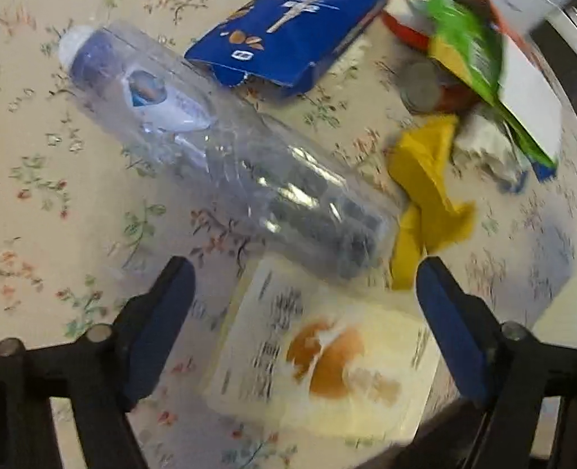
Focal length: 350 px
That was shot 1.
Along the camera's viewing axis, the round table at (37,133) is 18 cm out.
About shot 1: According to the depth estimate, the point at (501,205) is 29 cm from the camera.
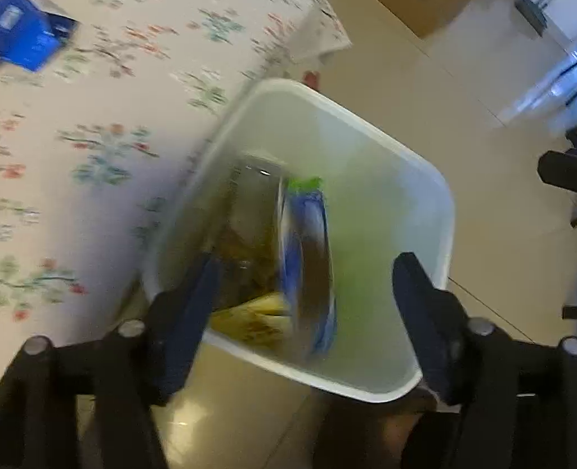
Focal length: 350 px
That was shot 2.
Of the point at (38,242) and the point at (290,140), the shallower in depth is the point at (38,242).
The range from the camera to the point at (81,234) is 15 cm.
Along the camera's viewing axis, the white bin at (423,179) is 32 cm out.
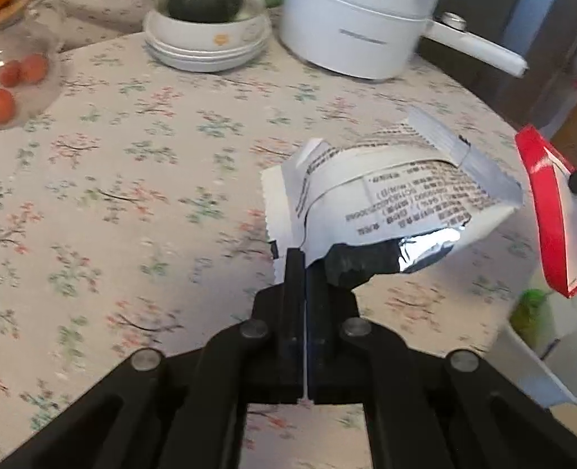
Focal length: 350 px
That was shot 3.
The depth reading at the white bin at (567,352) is 42 cm.
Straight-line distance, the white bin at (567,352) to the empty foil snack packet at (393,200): 58 cm.
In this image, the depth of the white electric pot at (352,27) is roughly 37 cm.
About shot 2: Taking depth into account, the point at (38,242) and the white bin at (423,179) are 32 cm apart.
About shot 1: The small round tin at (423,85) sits 25 cm from the camera.
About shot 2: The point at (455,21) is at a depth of 104 cm.
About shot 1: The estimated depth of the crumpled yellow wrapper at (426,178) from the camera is 22 cm.
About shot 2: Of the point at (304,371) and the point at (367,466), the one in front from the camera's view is the point at (304,371).
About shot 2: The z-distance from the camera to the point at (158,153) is 17 cm.
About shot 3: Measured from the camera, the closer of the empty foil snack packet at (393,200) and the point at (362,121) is the empty foil snack packet at (393,200).
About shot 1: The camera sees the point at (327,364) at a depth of 20 cm.
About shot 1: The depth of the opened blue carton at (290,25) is 20 cm.
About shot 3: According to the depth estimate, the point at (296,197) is 15 cm from the camera.
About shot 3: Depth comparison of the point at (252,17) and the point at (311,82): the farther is the point at (311,82).
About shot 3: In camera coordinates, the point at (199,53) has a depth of 35 cm.
